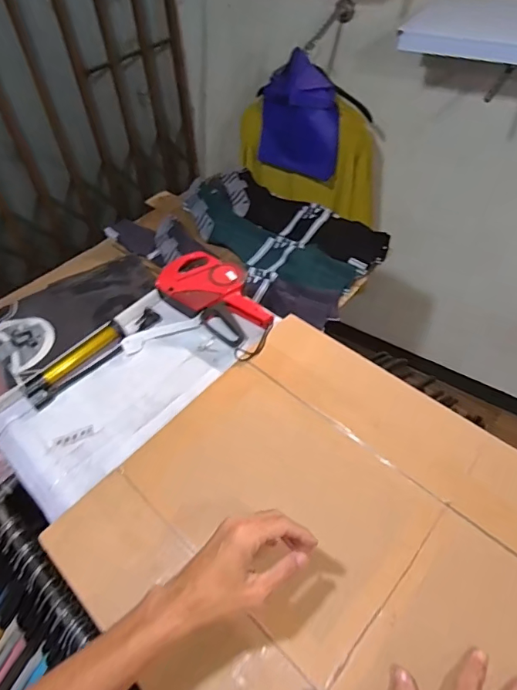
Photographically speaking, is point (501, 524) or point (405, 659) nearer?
point (405, 659)

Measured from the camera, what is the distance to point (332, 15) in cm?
137.4

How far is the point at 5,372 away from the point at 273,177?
104.4cm

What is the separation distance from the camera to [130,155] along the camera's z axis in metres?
1.96

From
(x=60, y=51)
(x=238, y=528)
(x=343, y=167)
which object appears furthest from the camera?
(x=60, y=51)

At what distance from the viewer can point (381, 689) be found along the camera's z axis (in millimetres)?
501

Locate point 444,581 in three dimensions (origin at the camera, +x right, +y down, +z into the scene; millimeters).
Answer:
(209, 265, 559)

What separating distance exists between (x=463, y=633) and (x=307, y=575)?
169 millimetres

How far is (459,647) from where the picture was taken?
20.56 inches

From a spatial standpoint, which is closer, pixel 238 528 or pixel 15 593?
pixel 238 528

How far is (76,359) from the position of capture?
2.522 ft

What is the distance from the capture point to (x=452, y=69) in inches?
52.10

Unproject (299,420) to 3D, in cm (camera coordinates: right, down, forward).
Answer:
(5.9, 10.7, 69.9)

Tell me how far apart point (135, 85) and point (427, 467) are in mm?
1828

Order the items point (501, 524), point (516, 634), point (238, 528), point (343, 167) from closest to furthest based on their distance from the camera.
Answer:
point (238, 528) → point (516, 634) → point (501, 524) → point (343, 167)

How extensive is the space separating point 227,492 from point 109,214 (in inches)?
67.80

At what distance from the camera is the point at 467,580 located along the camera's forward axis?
559mm

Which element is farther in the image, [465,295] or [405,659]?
[465,295]

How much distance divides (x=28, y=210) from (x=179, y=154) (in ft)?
2.44

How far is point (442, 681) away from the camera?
0.50 m

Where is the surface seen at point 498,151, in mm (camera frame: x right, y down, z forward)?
(722, -591, 1413)

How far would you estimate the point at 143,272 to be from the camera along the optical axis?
108.3 centimetres

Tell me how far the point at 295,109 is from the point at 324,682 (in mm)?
1275
